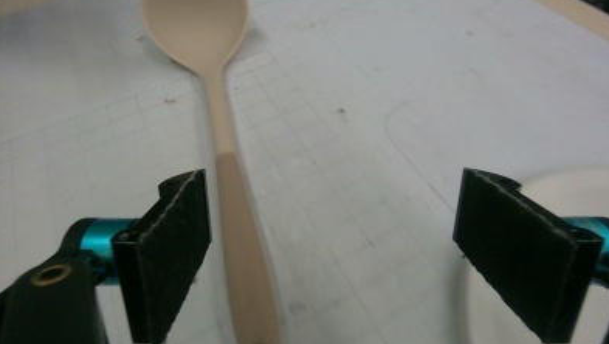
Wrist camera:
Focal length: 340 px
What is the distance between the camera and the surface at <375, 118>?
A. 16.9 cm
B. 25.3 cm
B. 25.3 cm
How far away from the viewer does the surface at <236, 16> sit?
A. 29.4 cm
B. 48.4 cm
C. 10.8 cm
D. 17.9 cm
A. 29.4 cm
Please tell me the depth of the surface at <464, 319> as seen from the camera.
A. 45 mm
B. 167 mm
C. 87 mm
B. 167 mm
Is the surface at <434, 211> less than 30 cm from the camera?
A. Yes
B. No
A. Yes
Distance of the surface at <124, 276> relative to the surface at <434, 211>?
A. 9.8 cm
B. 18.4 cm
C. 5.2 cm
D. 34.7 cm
B. 18.4 cm
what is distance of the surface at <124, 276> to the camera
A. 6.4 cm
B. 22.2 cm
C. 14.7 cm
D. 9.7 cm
A. 6.4 cm
